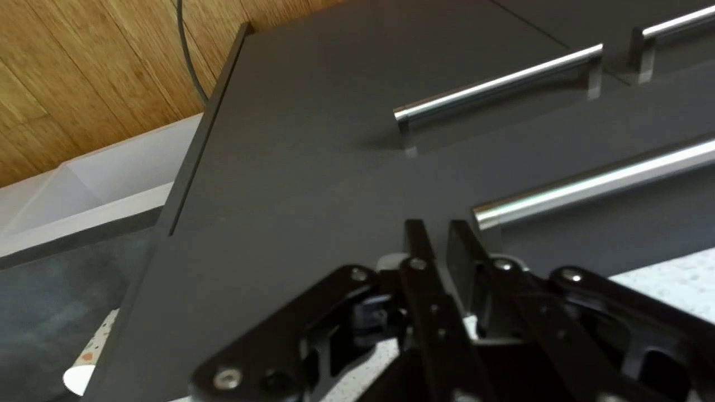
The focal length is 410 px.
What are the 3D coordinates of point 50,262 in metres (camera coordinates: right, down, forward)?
(-0.450, 0.089, 0.597)

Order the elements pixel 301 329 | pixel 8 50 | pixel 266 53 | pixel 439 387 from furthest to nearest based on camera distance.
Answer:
1. pixel 8 50
2. pixel 266 53
3. pixel 301 329
4. pixel 439 387

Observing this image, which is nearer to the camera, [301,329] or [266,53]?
[301,329]

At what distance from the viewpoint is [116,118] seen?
0.994m

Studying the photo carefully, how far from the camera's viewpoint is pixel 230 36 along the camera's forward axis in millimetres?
888

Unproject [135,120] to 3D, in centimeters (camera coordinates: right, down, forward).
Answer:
(-54.7, -19.8, 100.2)

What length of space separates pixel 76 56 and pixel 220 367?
106.8 centimetres

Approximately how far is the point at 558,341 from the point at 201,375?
7.4 centimetres

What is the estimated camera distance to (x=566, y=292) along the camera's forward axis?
0.375 ft

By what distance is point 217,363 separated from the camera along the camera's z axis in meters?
0.086

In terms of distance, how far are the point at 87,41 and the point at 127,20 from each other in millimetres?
105

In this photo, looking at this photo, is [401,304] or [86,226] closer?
[401,304]

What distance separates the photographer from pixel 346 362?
0.385 feet

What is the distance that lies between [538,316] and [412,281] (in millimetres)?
35

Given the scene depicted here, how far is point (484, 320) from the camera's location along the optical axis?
0.129m

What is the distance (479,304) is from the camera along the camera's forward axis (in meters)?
0.131

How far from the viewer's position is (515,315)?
9.8cm

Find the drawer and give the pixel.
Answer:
(335, 235)
